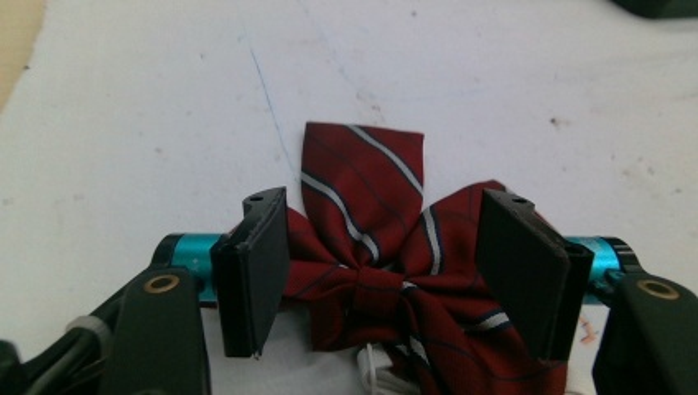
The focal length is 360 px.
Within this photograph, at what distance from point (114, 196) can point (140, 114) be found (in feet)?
0.186

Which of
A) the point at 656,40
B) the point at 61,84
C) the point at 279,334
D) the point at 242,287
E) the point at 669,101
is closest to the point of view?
the point at 242,287

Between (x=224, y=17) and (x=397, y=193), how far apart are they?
204 millimetres

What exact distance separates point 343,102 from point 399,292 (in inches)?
5.51

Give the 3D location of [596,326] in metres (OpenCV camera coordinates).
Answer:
(0.092, 0.048, 0.130)

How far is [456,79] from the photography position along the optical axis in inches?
9.57

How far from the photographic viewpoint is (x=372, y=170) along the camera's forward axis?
16.7 cm

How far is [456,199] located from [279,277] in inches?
4.15

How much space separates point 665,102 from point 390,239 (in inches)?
9.83

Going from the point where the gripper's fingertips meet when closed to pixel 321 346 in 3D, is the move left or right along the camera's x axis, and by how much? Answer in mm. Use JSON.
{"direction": "left", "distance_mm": 20}

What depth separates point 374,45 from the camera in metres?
0.262

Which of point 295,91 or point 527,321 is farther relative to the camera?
point 295,91

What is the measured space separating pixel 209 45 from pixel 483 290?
226mm

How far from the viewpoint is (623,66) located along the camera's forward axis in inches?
11.20

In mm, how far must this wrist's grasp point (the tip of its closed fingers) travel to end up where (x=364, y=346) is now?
45

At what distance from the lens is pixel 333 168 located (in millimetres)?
167

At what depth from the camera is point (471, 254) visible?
0.142 m

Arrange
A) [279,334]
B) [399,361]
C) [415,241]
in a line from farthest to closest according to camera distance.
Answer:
[415,241], [279,334], [399,361]

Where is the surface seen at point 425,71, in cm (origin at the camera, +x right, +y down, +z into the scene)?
(5.4, -8.6, 24.6)

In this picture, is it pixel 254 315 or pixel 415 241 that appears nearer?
pixel 254 315

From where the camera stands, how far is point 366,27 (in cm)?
27.8

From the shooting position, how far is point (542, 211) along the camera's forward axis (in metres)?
0.176

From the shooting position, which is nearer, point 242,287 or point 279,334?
point 242,287

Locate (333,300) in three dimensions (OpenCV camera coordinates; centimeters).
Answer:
(-0.5, 3.6, 12.4)

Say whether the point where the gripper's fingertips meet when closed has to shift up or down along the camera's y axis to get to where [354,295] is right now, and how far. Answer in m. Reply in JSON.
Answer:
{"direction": "down", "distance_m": 0.027}

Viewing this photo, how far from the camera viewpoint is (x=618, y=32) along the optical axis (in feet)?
1.075

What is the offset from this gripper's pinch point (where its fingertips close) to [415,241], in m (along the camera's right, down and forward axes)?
(0.018, 0.012, 0.038)
